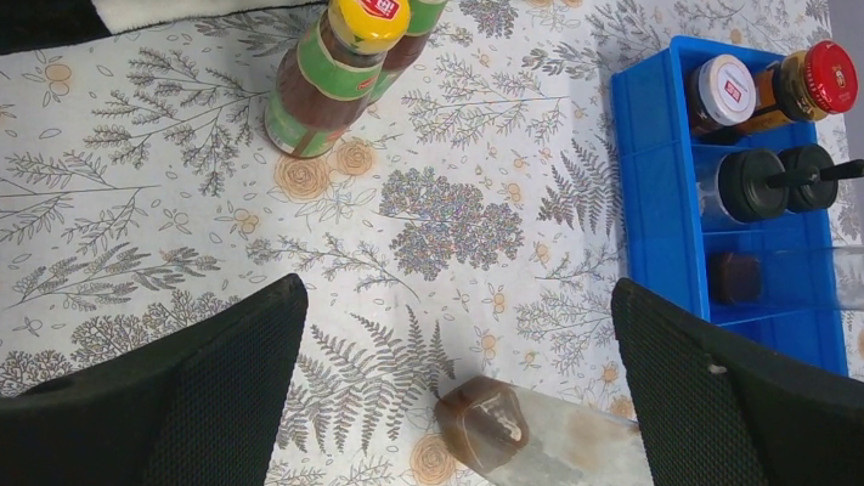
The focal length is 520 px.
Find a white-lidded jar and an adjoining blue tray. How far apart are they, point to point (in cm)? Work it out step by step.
White-lidded jar: pixel (721, 85), depth: about 44.3 cm
Adjoining blue tray: pixel (671, 247), depth: about 45.6 cm
Gap across the image: about 14.4 cm
Depth gap = 45.6 - 44.3 = 1.3 cm
Total distance = sqrt(gap across the image^2 + depth gap^2) = sqrt(14.4^2 + 1.3^2) = 14.5 cm
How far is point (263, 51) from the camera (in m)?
0.376
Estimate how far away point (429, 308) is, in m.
0.411
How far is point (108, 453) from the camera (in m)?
0.065
